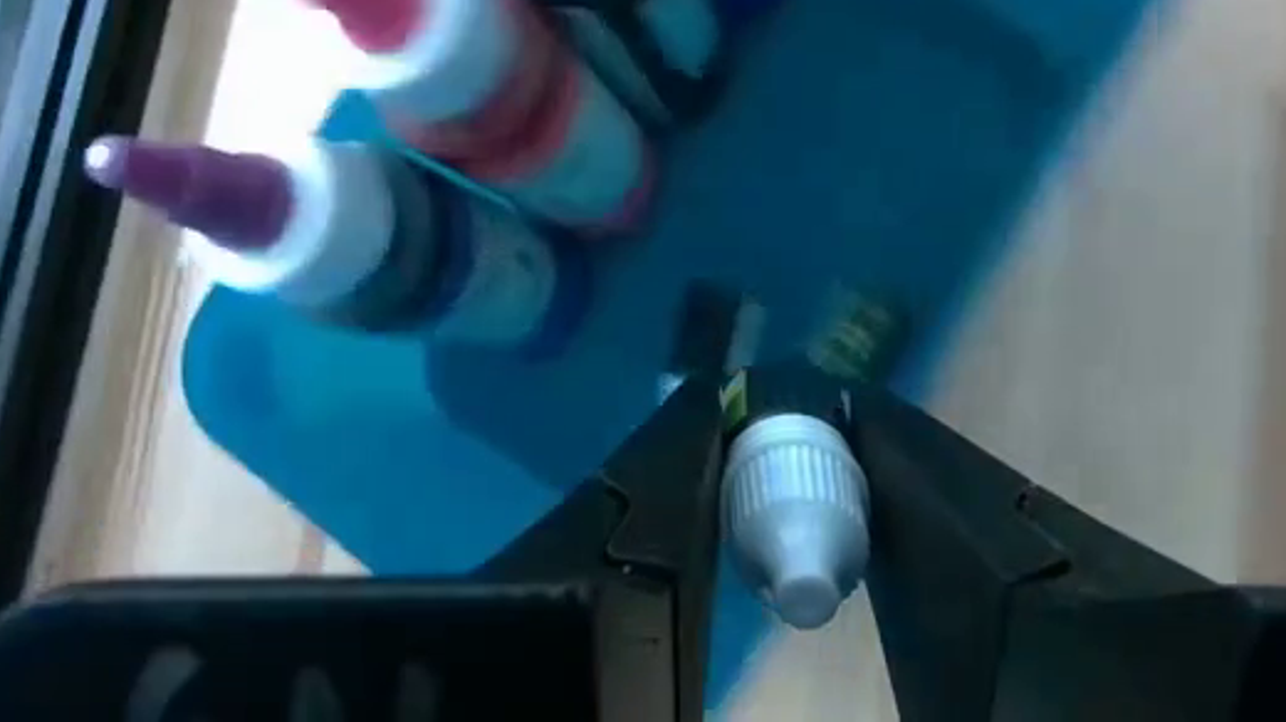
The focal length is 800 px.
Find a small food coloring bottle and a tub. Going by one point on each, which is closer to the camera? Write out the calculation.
Small food coloring bottle: pixel (795, 510), depth ~ 7.9 cm
Tub: pixel (970, 127), depth ~ 20.8 cm
Comparison: 7.9 < 20.8
Closer to the camera: small food coloring bottle
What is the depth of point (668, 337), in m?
0.22
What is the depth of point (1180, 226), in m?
0.20
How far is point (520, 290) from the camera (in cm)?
18.6
